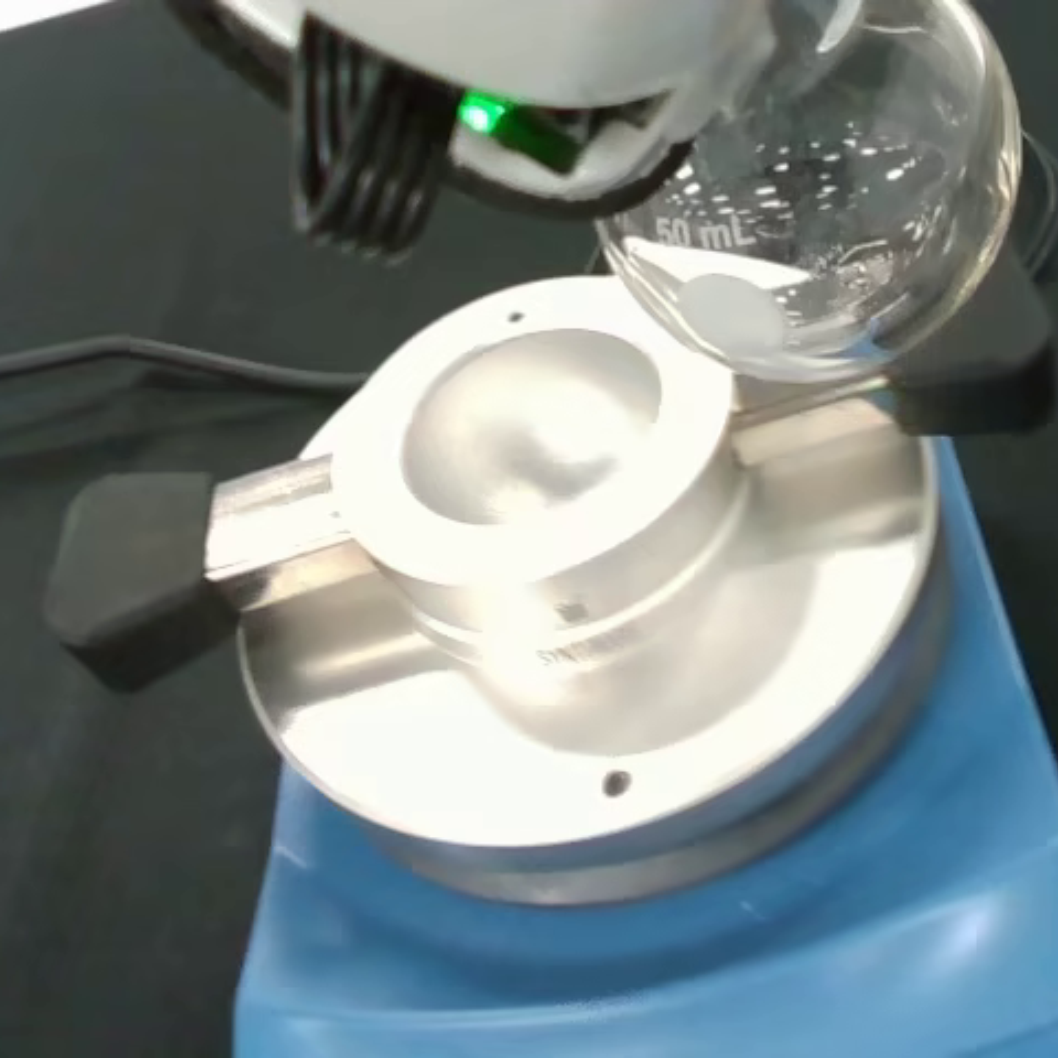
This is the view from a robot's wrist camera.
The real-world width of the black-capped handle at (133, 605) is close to 1.1 inches.
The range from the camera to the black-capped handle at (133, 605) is 9.7 inches.
